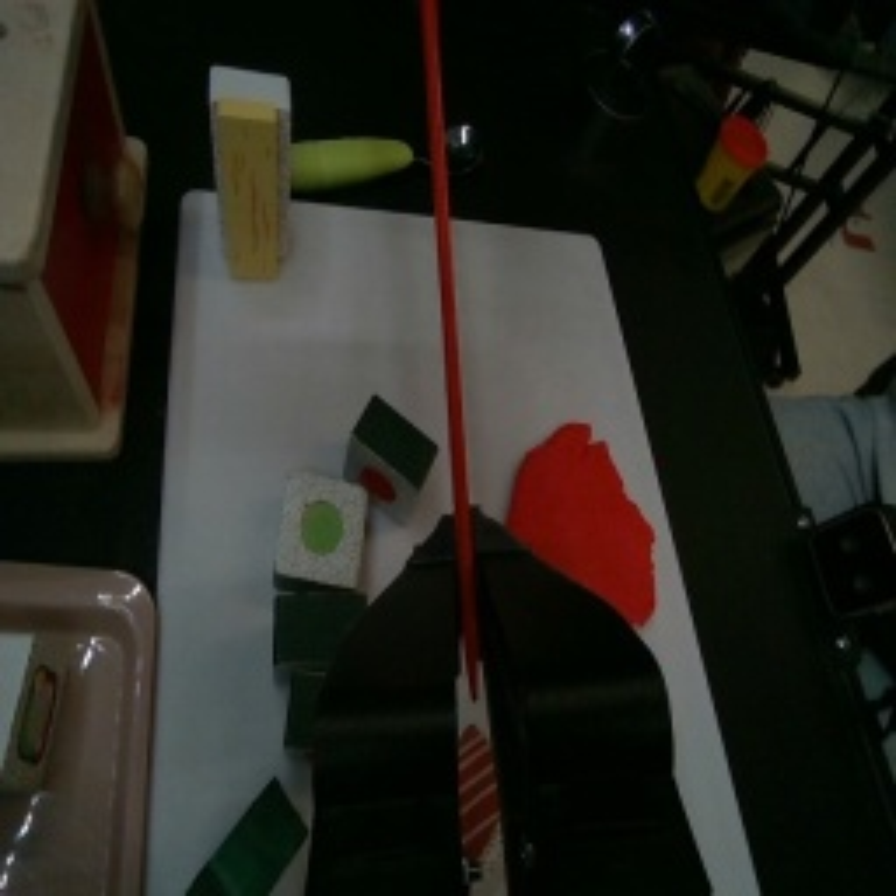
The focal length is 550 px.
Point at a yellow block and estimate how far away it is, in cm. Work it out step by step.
Location: (246, 131)
Edge pixels: (220, 189), (279, 187)
Size in pixels = √((279 − 220)² + (189 − 187)²) = 59 px
True size ≈ 2.8 cm
Distance = focal length × true size ÷ size in pixels = 550 × 2.8 ÷ 59 = 26.1 cm
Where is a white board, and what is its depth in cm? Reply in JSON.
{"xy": [267, 379], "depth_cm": 28.8}
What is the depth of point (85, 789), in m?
0.21
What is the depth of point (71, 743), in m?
0.21
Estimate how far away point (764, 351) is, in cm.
162.8
